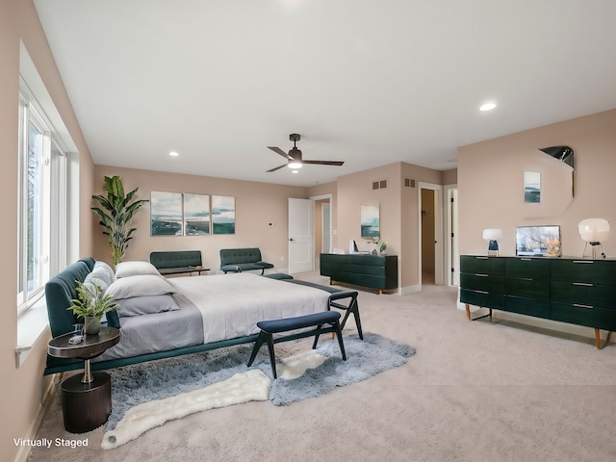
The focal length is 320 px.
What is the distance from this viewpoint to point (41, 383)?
7.05ft

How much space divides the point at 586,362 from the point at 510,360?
2.27 feet

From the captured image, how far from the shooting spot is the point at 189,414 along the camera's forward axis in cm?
212

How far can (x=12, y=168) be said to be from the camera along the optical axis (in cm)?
164

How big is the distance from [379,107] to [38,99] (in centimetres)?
312

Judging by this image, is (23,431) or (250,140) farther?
(250,140)

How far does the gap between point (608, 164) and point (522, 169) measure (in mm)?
886

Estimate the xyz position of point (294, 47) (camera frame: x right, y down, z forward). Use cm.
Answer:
(-11, -140, 243)

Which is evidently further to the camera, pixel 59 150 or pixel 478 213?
pixel 478 213

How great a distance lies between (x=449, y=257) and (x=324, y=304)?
479 cm

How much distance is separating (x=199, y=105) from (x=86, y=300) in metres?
2.36

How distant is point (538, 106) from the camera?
3520mm

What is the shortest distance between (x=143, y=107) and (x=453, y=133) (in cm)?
397

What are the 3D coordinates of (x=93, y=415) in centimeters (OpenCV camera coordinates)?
(-132, 113, 196)

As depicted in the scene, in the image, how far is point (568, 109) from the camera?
361cm

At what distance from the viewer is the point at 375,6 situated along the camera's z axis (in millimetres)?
1979

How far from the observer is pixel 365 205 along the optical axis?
6.93m

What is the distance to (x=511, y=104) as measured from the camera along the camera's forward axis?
3461 millimetres

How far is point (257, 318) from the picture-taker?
2912 mm

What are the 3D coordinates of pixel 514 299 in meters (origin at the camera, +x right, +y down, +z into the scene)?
(2.53, 0.84, 3.91)

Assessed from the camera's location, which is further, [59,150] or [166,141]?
[166,141]

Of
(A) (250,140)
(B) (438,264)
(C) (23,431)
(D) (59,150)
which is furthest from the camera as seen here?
(B) (438,264)

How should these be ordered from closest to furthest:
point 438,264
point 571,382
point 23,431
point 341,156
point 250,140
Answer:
point 23,431 → point 571,382 → point 250,140 → point 341,156 → point 438,264
